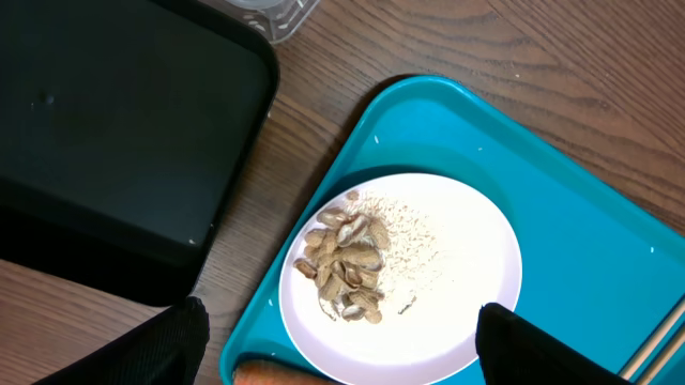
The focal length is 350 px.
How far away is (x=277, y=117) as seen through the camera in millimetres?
241

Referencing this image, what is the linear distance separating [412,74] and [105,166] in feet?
0.726

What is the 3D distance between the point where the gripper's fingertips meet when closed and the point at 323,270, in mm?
157

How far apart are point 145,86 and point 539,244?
31.9 centimetres

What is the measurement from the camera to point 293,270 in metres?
0.263

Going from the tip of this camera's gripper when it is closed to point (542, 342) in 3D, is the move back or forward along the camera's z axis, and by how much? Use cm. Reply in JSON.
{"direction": "back", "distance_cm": 2.6}

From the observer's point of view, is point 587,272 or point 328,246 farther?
point 587,272

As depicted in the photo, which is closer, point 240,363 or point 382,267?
point 382,267

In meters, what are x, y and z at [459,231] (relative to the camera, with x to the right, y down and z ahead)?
(0.089, 0.029, 0.267)

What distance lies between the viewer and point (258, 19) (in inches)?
8.63

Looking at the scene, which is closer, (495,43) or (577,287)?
(495,43)

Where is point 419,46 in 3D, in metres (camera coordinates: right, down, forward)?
(0.051, -0.100, 0.236)

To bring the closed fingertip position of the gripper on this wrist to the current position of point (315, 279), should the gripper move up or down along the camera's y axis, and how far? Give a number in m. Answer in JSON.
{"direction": "down", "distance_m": 0.031}

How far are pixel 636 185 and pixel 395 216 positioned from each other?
0.204m

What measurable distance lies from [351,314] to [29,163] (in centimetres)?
24.6

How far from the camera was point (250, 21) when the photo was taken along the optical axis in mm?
219

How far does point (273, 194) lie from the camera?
0.256 m

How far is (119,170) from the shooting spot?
0.784 feet

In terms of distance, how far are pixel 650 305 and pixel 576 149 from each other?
0.575ft

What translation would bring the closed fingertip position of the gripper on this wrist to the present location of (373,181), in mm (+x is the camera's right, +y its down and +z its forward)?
(21, -42, 141)

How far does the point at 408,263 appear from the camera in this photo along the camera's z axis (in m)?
0.258

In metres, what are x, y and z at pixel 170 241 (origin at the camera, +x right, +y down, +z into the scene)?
(-0.128, 0.035, 0.256)

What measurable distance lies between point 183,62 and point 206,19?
0.101ft

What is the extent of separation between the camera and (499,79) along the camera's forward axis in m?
0.247

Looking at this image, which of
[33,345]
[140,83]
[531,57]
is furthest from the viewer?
[33,345]

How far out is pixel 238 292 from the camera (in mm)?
277

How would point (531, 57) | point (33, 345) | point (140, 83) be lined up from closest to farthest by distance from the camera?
point (140, 83) → point (531, 57) → point (33, 345)
